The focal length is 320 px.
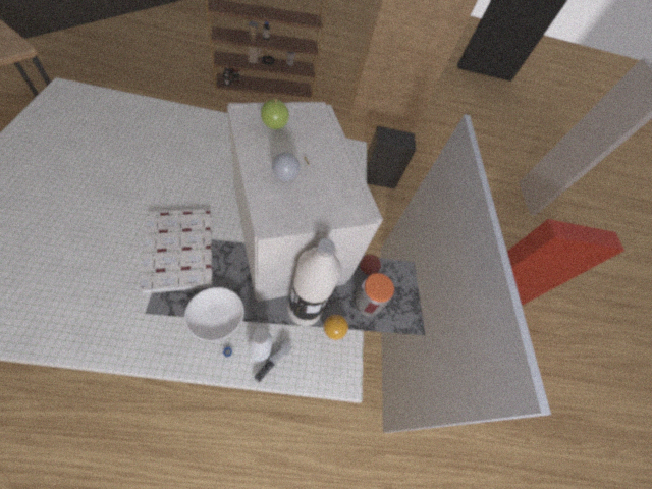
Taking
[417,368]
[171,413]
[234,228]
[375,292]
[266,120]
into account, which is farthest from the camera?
[171,413]

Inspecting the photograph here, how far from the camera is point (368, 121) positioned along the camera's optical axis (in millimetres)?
2496

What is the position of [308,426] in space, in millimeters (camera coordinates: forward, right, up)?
(1313, -74, -750)

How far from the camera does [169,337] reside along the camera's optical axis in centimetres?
72.6

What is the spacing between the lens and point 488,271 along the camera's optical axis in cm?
82.8

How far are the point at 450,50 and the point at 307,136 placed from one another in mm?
1858

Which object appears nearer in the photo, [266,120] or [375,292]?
[266,120]

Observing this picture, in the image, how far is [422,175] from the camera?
89.45 inches

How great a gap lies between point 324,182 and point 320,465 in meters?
1.151

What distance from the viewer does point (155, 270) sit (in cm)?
78.4

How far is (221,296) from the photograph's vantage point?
2.573 ft

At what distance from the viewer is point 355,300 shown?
0.837m

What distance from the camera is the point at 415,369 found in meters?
1.151

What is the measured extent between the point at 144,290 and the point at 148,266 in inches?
2.48

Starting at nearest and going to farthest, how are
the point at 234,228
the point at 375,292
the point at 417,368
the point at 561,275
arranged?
the point at 375,292 → the point at 234,228 → the point at 417,368 → the point at 561,275

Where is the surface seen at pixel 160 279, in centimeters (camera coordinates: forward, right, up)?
(77.5, -40.3, -8.6)

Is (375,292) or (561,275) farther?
(561,275)

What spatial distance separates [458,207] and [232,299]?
75.4cm

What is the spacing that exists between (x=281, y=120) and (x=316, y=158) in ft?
0.365

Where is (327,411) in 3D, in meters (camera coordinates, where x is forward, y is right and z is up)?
(1.356, 0.007, -0.710)

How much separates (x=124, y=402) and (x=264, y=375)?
90.7 centimetres

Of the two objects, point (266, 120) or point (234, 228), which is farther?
point (234, 228)

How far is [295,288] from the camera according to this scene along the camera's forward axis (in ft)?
2.191
